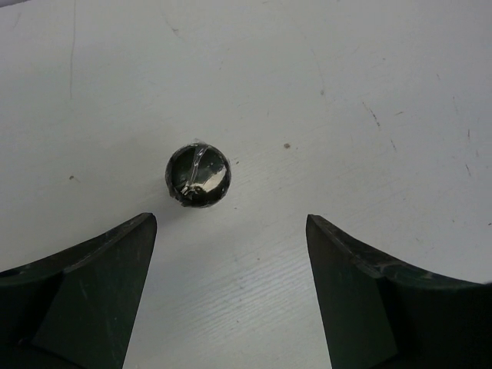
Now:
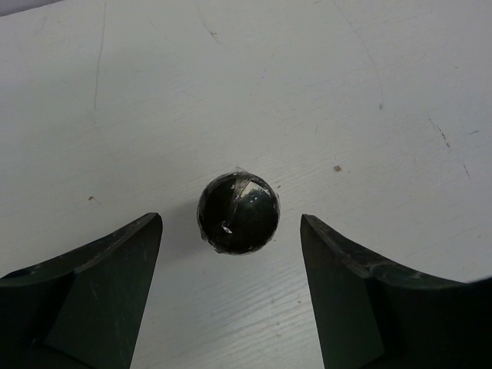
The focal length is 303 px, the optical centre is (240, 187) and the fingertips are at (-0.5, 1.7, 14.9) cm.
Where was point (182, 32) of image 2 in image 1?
[147, 29]
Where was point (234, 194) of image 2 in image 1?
[194, 160]
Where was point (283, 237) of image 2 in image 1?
[241, 205]
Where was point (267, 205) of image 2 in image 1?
[220, 169]
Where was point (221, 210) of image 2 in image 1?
[184, 172]
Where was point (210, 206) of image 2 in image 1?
[175, 170]
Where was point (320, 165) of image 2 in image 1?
[272, 143]
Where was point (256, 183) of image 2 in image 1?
[211, 151]
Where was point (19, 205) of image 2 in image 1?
[5, 186]
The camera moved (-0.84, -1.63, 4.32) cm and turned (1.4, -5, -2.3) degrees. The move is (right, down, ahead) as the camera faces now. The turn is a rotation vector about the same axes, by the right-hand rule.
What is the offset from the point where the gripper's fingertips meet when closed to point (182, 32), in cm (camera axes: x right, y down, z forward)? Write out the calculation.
In image 1: (147, 29)
Lens distortion: small
Without the rotation = (147, 29) rotated by (-1.4, 5, 2.3) degrees = (182, 39)
Parallax in y = 39 − 32 = 7 px, too small to triangulate
Depth by eye ≈ 26.3 cm
Right of the camera ≈ -5.1 cm
Down from the camera ≈ -13.6 cm
Offset = (right, down, depth) − fingertips = (-5.1, -13.6, 26.3) − (-0.5, 1.7, 14.9) = (-4.6, -15.3, 11.4) cm
Between the fingers? no
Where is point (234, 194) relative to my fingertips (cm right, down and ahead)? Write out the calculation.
In image 1: (194, 160)
Lens distortion: small
Without the rotation = (194, 160) rotated by (-1.4, 5, 2.3) degrees = (222, 166)
Parallax in y = 166 − 194 = -28 px
Pixels from centre = 166 − 187 = -21 px
Depth = (focal length × move down − pixels from centre × move ahead) / parallax = (303 × (-1.63) − (-21) × 4.32) / (-28) = (-493.89 − (-90.72)) / (-28) = -403.17 / (-28) = 14.4 cm
Right of the camera = (x − centre x) × depth / focal length = (234 − 240) × 14.4 / 303 = -0.3 cm
Down from the camera = (y − centre y) × depth / focal length = (194 − 187) × 14.4 / 303 = 0.3 cm
Offset = (right, down, depth) − fingertips = (-0.3, 0.3, 14.4) − (-0.5, 1.7, 14.9) = (0.2, -1.4, -0.5) cm
Between the fingers? maybe
